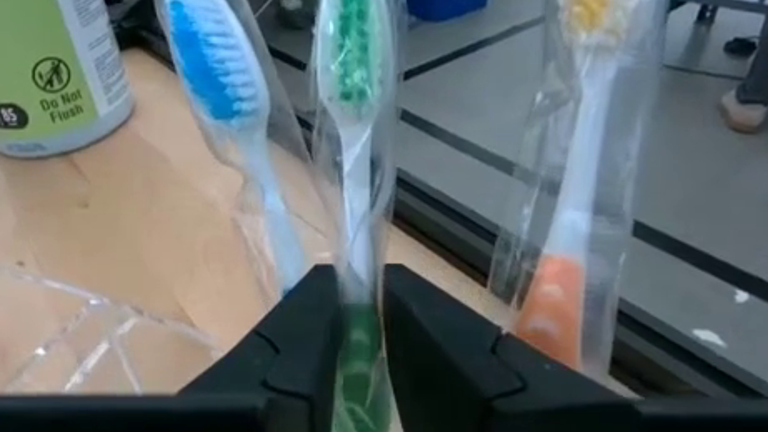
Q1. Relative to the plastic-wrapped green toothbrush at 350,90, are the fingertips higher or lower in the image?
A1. In the image, the fingertips appear lower than the plastic-wrapped green toothbrush at 350,90.

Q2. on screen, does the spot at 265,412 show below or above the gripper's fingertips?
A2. The spot at 265,412 appears below the gripper's fingertips in the frame.

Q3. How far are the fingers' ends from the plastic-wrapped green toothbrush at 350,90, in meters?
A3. About 0.038m straight-line.

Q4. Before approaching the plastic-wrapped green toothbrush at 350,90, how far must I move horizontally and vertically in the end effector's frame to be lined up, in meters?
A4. It's 0.002m to the left and 0.038m up.

